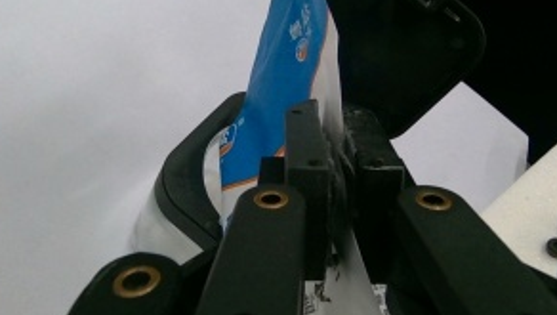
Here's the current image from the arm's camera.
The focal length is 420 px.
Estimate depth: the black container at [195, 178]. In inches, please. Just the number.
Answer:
6.4
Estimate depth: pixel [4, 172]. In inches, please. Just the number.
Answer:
8.3
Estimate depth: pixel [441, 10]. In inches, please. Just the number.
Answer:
6.4
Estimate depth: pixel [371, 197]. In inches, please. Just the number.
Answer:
3.3
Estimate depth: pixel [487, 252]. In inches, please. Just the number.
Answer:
2.4
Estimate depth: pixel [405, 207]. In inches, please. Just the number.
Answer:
2.9
